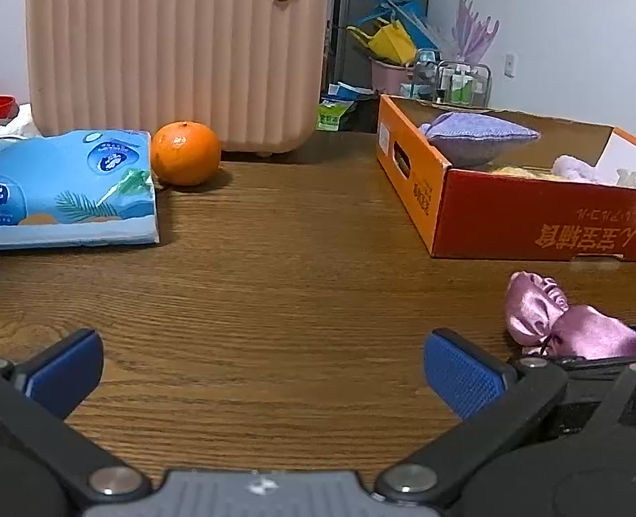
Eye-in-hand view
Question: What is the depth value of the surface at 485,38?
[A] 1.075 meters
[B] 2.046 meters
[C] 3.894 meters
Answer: B

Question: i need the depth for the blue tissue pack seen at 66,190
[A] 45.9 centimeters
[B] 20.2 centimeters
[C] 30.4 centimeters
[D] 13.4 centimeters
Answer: C

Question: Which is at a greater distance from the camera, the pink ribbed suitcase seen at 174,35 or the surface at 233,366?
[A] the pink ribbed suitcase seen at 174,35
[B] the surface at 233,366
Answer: A

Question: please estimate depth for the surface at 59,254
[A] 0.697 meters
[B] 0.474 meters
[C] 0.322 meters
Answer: C

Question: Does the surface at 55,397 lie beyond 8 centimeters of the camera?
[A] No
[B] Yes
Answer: B

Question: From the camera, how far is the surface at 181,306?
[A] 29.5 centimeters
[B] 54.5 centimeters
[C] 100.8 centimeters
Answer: A

